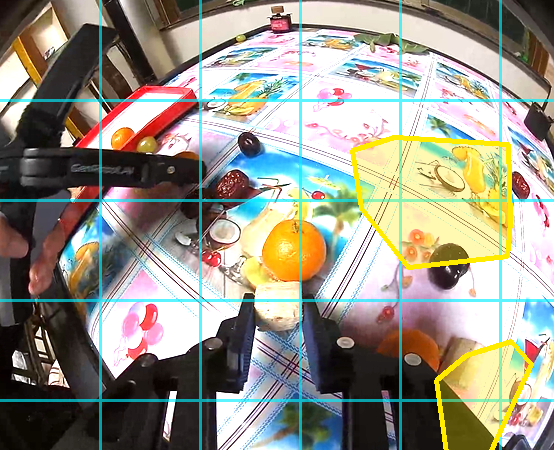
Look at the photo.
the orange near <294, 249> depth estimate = 11.7 cm
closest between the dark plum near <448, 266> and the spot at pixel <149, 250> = the dark plum near <448, 266>
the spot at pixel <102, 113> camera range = 139.6 cm
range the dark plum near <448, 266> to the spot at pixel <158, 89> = 44.9 cm
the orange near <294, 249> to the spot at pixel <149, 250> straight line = 12.5 cm
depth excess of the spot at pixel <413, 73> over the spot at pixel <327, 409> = 17.1 cm
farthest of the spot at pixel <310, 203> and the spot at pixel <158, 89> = the spot at pixel <158, 89>
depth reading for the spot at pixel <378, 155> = 17.8 cm
